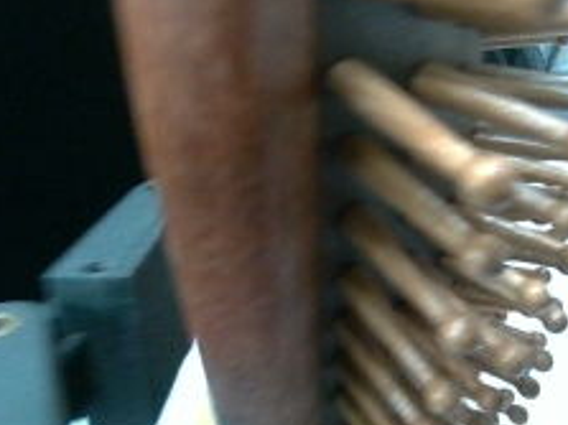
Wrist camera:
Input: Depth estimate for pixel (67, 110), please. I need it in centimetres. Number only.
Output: 114.3
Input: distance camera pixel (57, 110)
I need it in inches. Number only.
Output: 44.6
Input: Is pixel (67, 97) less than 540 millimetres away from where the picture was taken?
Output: No
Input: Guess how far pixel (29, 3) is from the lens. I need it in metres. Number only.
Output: 1.074
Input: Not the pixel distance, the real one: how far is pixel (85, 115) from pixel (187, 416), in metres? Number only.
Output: 0.947
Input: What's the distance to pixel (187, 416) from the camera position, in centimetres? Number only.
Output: 33.5
